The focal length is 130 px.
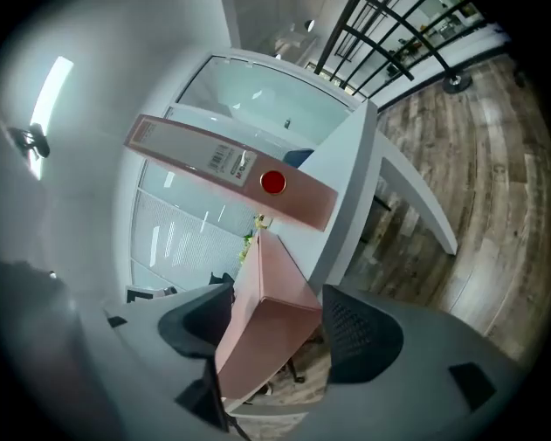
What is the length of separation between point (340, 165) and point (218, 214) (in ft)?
4.554

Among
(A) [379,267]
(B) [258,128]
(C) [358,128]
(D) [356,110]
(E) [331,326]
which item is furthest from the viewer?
(B) [258,128]

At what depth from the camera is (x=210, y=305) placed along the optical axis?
0.063m

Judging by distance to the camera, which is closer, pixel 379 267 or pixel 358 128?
pixel 358 128

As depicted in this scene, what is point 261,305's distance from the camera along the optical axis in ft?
0.276

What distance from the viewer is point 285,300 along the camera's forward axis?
8.9 centimetres

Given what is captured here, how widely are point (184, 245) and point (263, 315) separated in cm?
172.8

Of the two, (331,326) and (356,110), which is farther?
(356,110)

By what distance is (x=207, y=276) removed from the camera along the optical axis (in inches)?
59.12

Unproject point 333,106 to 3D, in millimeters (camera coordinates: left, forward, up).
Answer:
(-760, 1334, 1482)

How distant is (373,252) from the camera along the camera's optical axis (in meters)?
0.794

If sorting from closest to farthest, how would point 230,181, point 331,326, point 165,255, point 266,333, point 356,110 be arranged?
point 331,326, point 266,333, point 230,181, point 356,110, point 165,255

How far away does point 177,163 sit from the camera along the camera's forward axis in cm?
12.9

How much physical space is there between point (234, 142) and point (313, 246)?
16.1cm

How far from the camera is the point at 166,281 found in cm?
148.0

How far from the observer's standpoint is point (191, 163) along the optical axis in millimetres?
131

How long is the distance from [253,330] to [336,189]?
0.184 meters

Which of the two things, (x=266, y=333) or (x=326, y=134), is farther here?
(x=326, y=134)

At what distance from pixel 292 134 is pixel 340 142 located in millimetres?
2383

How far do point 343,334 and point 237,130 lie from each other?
1609mm

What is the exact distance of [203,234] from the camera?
54.75 inches

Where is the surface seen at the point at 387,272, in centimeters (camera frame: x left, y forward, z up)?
(-68.1, 63.5, -31.1)

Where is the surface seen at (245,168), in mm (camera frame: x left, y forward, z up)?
(33, 140, 58)
